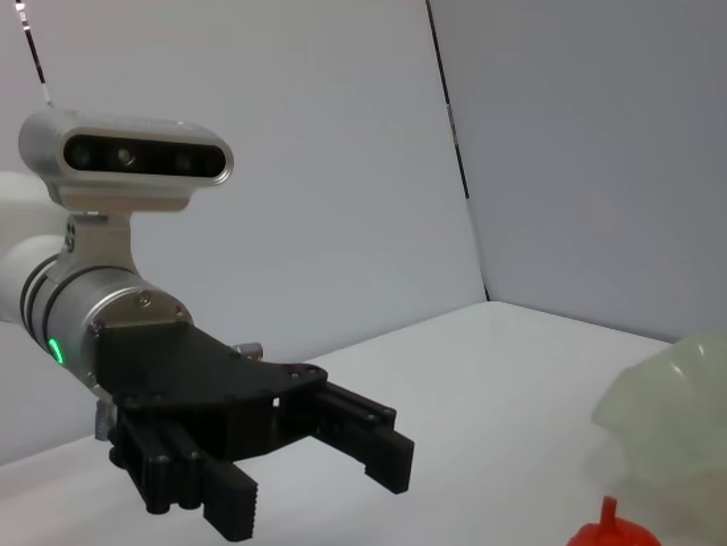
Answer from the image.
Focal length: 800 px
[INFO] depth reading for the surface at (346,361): 0.83 meters
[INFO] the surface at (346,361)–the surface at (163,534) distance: 0.32 meters
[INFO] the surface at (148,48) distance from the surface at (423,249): 0.35 meters
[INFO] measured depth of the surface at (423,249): 0.90 meters
